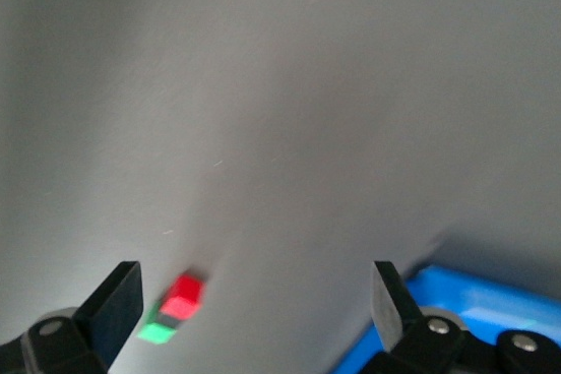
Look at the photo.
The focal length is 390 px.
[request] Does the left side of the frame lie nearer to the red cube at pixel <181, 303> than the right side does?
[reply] yes
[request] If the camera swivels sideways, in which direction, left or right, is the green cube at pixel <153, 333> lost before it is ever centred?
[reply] right
